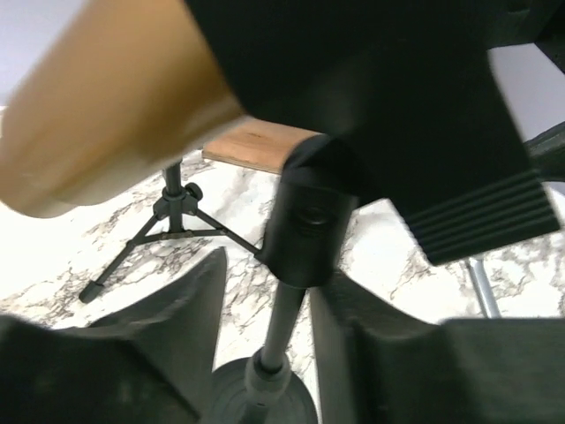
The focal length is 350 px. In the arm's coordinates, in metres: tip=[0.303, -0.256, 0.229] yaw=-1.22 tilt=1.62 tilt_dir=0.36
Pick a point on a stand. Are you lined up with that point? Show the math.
Stand: pixel (179, 200)
Spot straight below the gripper: (232, 393)
Error right in the picture: about -0.071 m
Error up in the picture: about 0.152 m
Picture right, in the arm's axes = (cos(yaw), sin(yaw)) = (cos(-1.22), sin(-1.22)) = (0.344, -0.939)
Picture up, in the arm's axes = (-sin(yaw), cos(yaw)) = (0.939, 0.344)
Move = error right * picture right + error up * picture up = -0.071 * (0.344, -0.939) + 0.152 * (0.939, 0.344) = (0.118, 0.119) m
Goal = tip + move = (0.303, -0.256) + (0.118, 0.119) = (0.421, -0.137) m
Distance to move = sqrt(0.118^2 + 0.119^2) = 0.168 m
Lined up (within 0.02 m)? 0.168 >= 0.02, so no
